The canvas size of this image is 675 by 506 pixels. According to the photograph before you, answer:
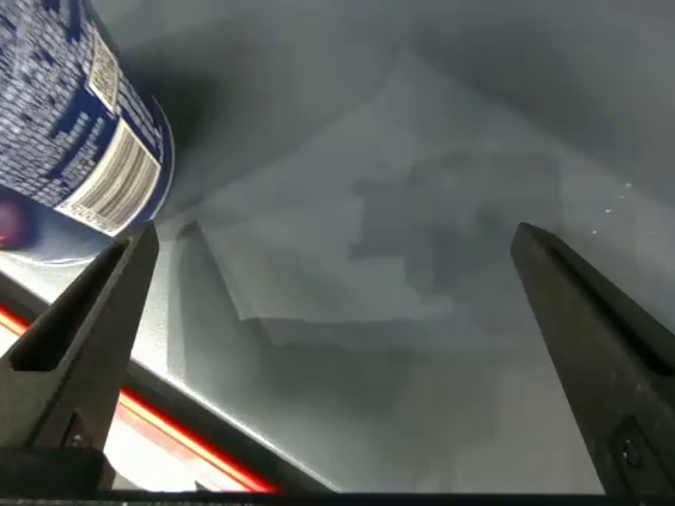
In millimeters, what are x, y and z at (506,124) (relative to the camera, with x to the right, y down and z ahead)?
(58, -44, 163)

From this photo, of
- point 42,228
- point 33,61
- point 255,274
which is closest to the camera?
point 33,61

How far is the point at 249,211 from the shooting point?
0.148 m

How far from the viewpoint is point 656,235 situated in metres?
0.163

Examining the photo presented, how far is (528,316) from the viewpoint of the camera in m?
0.153

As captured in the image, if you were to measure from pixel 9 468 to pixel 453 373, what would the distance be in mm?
120

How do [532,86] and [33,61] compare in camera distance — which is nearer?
[33,61]

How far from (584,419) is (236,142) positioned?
12.1 cm

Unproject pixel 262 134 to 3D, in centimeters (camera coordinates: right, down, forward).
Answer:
(-2.5, -4.0, 15.3)

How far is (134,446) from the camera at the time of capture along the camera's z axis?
0.460 ft

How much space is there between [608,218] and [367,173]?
0.082m

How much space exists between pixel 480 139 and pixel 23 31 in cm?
13.4

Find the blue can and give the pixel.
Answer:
[4,114]

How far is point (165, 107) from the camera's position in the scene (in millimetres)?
150

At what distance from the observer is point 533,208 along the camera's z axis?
159 millimetres

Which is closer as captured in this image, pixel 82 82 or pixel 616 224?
pixel 82 82

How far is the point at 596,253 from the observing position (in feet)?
0.524

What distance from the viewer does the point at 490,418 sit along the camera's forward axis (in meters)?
0.146
